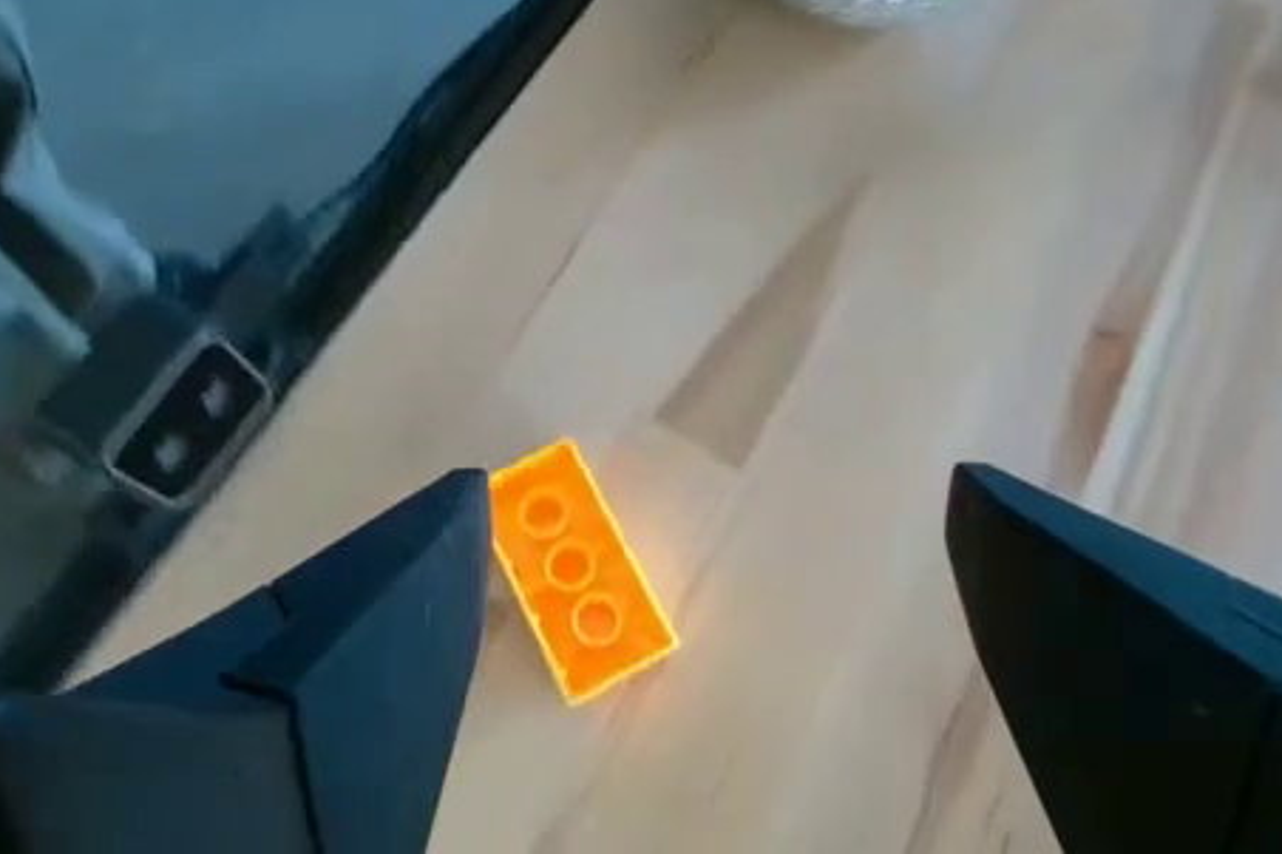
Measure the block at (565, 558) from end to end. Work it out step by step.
Physical size: about 6.4 cm
Edge pixels: (517, 463), (625, 678)
Size in the image = sqrt((625 - 517)^2 + (678 - 463)^2) = 241 px
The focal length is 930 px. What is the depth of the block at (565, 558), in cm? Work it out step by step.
Depth = focal length * physical size / size in the image = 930 * 6.4 / 241 = 24.7 cm
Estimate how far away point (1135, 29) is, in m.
0.35
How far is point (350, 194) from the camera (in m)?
0.31
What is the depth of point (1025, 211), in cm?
31.9
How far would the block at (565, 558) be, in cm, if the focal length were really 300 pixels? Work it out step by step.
Depth = focal length * physical size / size in the image = 300 * 6.4 / 241 = 8.0 cm
